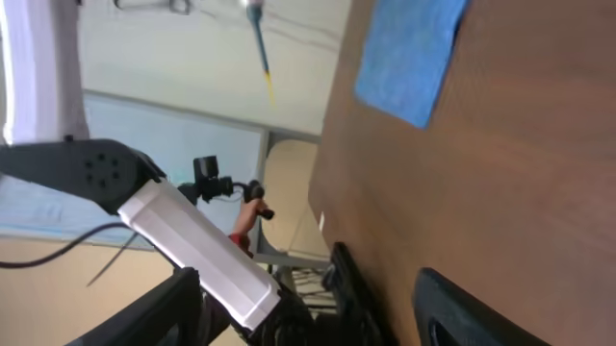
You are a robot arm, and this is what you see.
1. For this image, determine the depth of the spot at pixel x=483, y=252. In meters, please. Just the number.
0.28
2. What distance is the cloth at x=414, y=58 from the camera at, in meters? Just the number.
0.45
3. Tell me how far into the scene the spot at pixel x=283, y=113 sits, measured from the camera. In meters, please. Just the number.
1.76
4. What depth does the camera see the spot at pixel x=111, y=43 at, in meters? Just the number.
1.55
